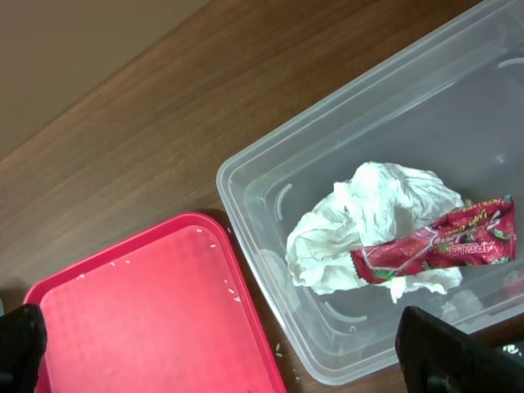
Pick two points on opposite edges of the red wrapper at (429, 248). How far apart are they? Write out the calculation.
Real size ≈ 13.3 cm
Edges: (355, 268), (514, 226)
Apparent size = sqrt((514 - 355)^2 + (268 - 226)^2) = 164 px
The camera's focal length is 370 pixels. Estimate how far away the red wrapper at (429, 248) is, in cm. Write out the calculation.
Distance from the camera = focal length * real size / apparent size = 370 * 13.3 / 164 = 30.0 cm
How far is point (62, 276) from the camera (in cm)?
46.0
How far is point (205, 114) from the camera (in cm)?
44.3
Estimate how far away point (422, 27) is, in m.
0.371
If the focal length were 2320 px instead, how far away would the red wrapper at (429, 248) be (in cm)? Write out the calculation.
Distance from the camera = focal length * real size / apparent size = 2320 * 13.3 / 164 = 188.1 cm
